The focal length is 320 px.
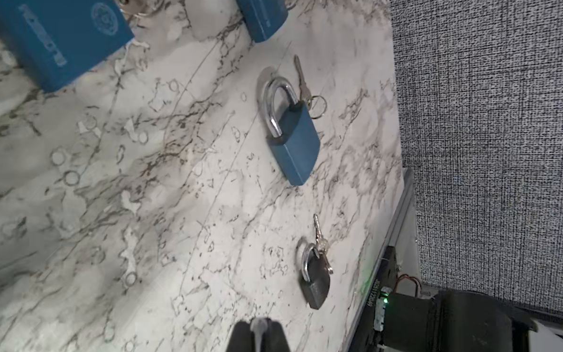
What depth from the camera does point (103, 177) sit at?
118 mm

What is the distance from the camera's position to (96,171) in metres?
0.116

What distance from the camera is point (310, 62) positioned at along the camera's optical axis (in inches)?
10.52

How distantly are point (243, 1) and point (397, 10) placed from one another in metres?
0.454

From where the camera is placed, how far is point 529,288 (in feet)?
2.157

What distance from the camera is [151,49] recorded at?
0.438 ft

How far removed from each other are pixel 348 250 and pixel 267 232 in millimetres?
163

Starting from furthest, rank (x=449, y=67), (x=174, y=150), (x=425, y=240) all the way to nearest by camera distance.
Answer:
(x=425, y=240)
(x=449, y=67)
(x=174, y=150)

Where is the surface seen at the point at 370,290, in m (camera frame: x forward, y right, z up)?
(0.428, 0.111, -0.135)

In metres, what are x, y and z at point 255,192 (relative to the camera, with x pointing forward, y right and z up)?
(0.206, -0.017, -0.009)

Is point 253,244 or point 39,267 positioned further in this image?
point 253,244

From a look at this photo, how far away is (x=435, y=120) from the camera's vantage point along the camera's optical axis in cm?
59.2

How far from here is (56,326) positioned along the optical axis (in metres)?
0.107

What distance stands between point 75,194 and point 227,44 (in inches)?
4.37

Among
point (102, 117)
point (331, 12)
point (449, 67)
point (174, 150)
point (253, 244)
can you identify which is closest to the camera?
point (102, 117)

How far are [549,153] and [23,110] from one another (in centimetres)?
67.5

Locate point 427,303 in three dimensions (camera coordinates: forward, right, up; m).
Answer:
(0.399, 0.169, -0.138)

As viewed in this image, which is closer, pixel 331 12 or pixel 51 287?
pixel 51 287

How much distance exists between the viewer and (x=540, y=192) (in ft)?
1.886

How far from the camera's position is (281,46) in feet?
0.740

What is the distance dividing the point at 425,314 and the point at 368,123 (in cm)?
21.7

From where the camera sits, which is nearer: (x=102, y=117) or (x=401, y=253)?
(x=102, y=117)

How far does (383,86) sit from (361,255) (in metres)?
0.222
